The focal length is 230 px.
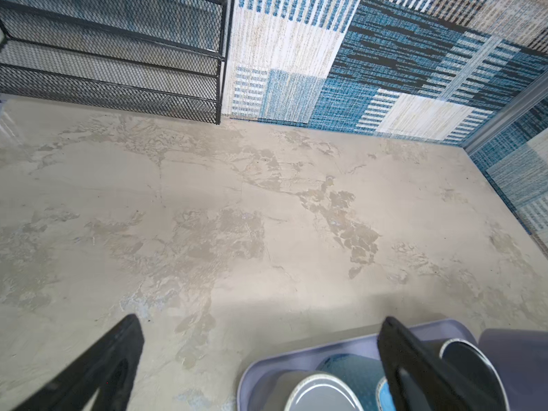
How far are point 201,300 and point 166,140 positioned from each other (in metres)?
0.28

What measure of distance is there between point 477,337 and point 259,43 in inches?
23.99

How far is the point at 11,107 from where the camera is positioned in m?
0.37

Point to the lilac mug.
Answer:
(543,370)

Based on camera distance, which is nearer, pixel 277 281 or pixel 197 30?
pixel 277 281

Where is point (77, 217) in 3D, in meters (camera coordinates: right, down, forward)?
(-0.276, 0.016, 0.316)

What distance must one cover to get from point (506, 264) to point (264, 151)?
0.56m

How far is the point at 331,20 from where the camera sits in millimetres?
415

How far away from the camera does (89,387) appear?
0.06 meters

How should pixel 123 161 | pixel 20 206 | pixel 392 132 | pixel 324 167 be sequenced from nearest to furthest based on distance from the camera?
pixel 20 206, pixel 123 161, pixel 324 167, pixel 392 132

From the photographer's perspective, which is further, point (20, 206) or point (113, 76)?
point (113, 76)

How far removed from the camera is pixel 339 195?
47.7cm

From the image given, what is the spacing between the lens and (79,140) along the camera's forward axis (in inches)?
14.89

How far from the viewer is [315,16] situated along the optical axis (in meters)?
0.41

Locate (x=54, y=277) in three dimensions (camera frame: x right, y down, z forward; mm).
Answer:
(-267, 82, 275)

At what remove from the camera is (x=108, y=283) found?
0.29 metres

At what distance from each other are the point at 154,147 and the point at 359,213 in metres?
0.41

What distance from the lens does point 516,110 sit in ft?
2.11
